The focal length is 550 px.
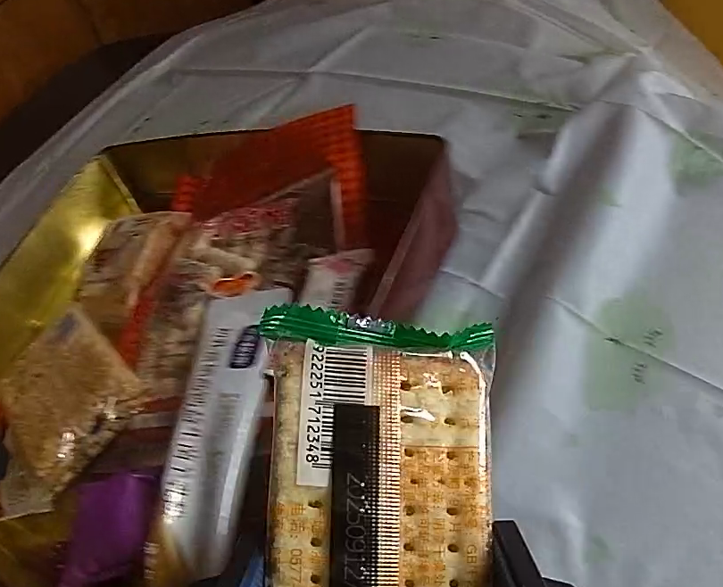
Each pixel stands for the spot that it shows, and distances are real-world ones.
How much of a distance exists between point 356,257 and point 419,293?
4.1 cm

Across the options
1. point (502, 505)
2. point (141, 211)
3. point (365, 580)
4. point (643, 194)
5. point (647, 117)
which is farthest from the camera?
point (141, 211)

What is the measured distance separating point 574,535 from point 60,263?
37.4 cm

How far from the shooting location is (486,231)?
0.954ft

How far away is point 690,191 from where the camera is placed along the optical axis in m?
0.28

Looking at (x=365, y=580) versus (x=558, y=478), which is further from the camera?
(x=558, y=478)

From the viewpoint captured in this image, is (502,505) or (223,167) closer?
(502,505)

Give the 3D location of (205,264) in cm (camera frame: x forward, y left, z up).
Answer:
(30.0, 8.7, 1.8)

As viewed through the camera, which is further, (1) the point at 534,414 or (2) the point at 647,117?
(2) the point at 647,117

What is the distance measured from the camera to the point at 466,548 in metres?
0.10

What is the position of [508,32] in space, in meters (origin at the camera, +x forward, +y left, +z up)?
(0.450, -0.129, 0.243)

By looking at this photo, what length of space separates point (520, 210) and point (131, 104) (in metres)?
0.46

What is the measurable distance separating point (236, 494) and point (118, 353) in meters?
0.13

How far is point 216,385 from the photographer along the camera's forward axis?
225 millimetres

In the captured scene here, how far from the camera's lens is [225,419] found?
0.21 metres

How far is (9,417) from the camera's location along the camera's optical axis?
0.830ft

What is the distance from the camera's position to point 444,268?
0.28 m

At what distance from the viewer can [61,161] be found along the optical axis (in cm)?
51.7

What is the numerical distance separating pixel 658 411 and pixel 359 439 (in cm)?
16.3

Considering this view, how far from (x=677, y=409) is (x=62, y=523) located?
0.30 m

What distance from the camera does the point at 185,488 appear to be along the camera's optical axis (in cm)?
19.6

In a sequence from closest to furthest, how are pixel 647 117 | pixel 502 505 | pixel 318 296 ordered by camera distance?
pixel 502 505 < pixel 318 296 < pixel 647 117

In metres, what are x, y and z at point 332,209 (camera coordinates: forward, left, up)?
(0.287, 0.015, 0.045)
